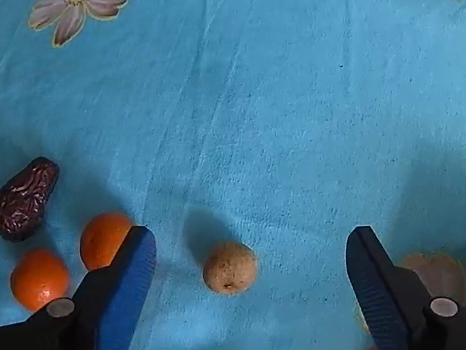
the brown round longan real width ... 2.4 cm
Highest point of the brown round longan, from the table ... 1.7 cm
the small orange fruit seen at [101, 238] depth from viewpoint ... 16.9 cm
